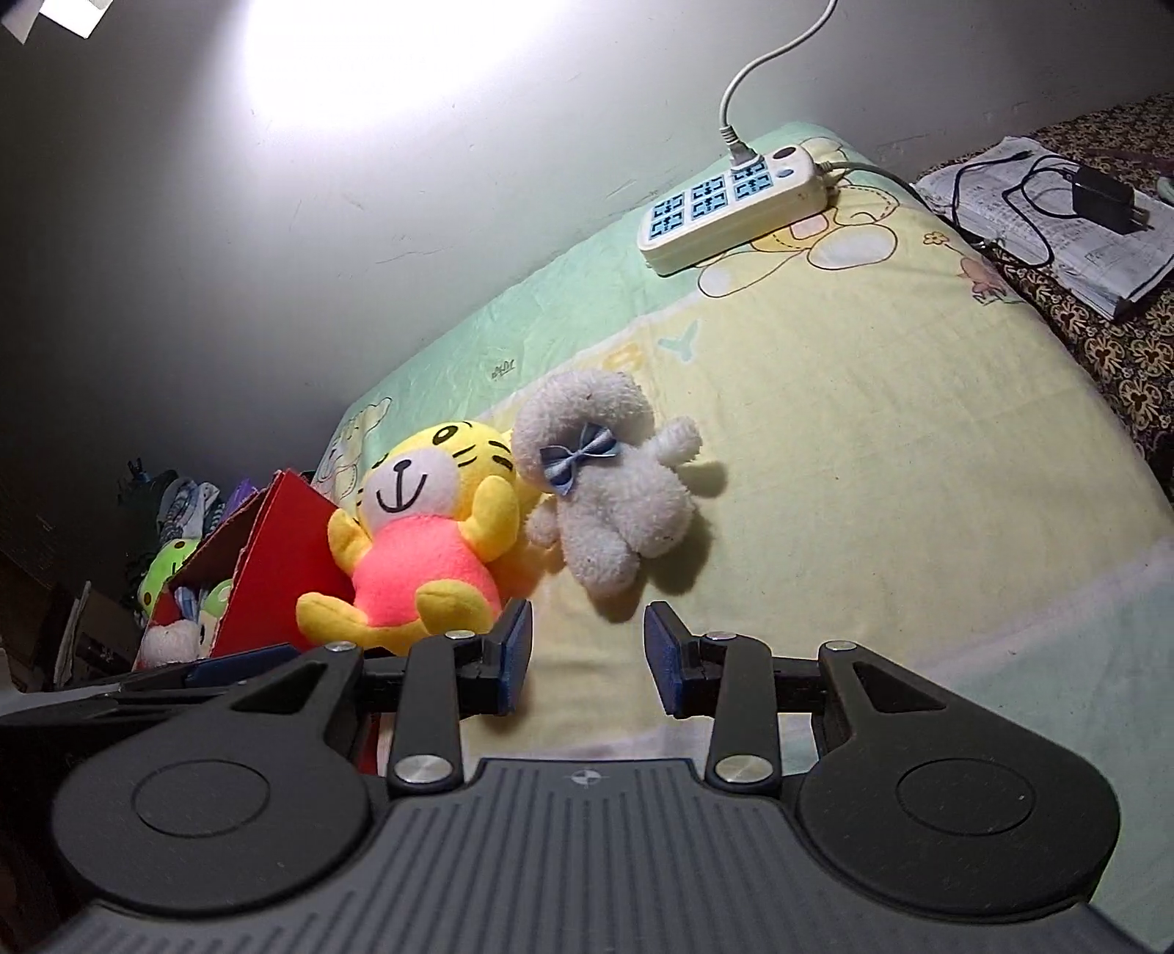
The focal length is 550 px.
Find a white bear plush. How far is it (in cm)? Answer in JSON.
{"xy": [588, 442], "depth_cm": 28.0}
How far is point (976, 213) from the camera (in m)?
0.394
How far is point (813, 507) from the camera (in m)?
0.236
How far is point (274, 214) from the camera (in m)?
0.577
